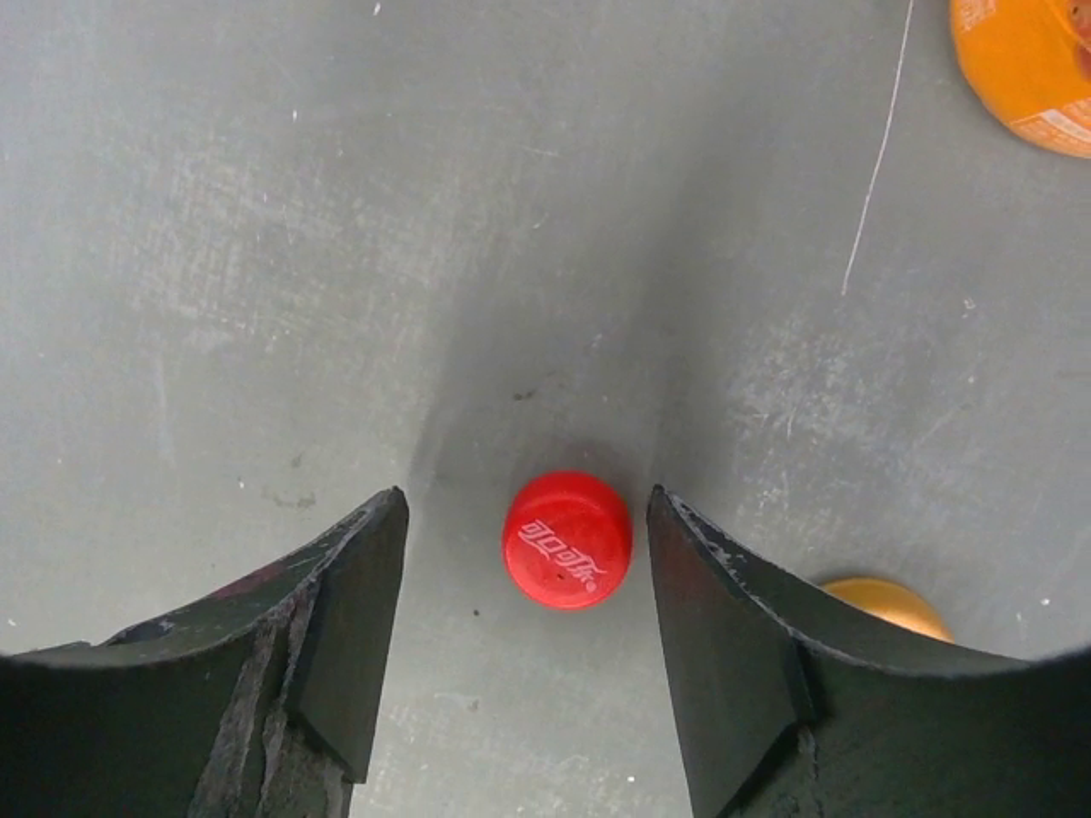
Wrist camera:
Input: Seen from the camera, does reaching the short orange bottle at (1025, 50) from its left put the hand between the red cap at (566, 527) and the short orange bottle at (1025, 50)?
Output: yes
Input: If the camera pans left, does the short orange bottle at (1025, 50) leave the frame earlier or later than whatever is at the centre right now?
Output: earlier
